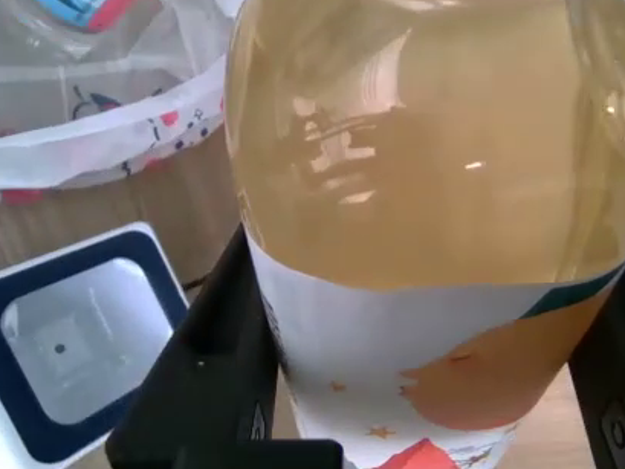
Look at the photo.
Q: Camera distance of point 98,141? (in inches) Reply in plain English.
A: Approximately 11.3 inches.
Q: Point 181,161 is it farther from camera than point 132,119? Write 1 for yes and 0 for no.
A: 1
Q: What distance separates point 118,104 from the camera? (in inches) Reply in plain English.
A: Estimated at 14.9 inches.
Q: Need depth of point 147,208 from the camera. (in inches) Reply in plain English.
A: Roughly 13.9 inches.
